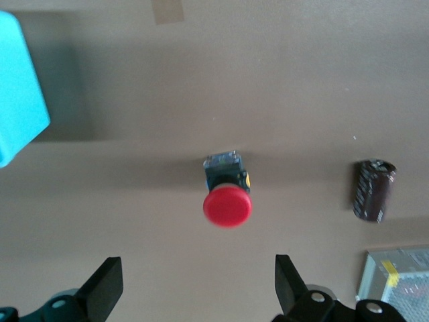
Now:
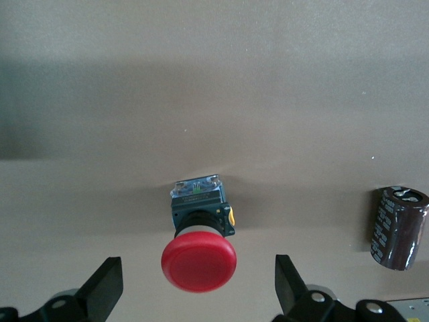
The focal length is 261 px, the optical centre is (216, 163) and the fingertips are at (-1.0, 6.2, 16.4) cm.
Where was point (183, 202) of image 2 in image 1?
[213, 170]
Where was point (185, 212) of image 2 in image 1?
[215, 176]
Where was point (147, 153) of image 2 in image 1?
[185, 135]
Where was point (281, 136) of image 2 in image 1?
[284, 121]
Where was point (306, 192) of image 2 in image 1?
[303, 163]
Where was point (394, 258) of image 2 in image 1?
[369, 213]
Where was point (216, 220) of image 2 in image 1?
[237, 181]
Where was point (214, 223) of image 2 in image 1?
[236, 182]
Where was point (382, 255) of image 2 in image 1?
[361, 212]
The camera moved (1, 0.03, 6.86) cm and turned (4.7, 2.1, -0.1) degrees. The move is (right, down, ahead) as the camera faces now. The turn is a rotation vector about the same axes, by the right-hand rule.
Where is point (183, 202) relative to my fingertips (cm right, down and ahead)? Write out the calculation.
Same point in image 1: (213, 170)
Lens distortion: small
Corrected for the turn = (213, 170) rotated by (-4.7, -2.1, 0.1) degrees = (203, 192)
Disparity in x = 203 - 183 = 20 px
Pixels from centre = 203 - 216 = -13 px
Depth = (focal length * move right - pixels from centre * move ahead) / disparity = (261 * 1 - (-13) * 6.86) / 20 = (261 - (-89.18)) / 20 = 350.18 / 20 = 17.5 cm
Right of the camera = (x - centre x) * depth / focal length = (183 - 216) * 17.5 / 261 = -2.2 cm
Down from the camera = (y - centre y) * depth / focal length = (202 - 163) * 17.5 / 261 = 2.6 cm
Offset = (right, down, depth) - fingertips = (-2.2, 2.6, 17.5) - (-1.0, 6.2, 16.4) = (-1.2, -3.6, 1.1) cm
Would the fingertips close on that exact spot? no
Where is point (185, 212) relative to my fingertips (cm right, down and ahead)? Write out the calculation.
Same point in image 1: (215, 176)
Lens distortion: small
Corrected for the turn = (215, 176) rotated by (-4.7, -2.1, 0.1) degrees = (205, 198)
Disparity in x = 205 - 185 = 20 px
Pixels from centre = 205 - 216 = -11 px
Depth = (focal length * move right - pixels from centre * move ahead) / disparity = (261 * 1 - (-11) * 6.86) / 20 = (261 - (-75.46)) / 20 = 336.46 / 20 = 16.8 cm
Right of the camera = (x - centre x) * depth / focal length = (185 - 216) * 16.8 / 261 = -2.0 cm
Down from the camera = (y - centre y) * depth / focal length = (212 - 163) * 16.8 / 261 = 3.2 cm
Offset = (right, down, depth) - fingertips = (-2.0, 3.2, 16.8) - (-1.0, 6.2, 16.4) = (-1.0, -3.0, 0.4) cm
Would the fingertips close on that exact spot? no
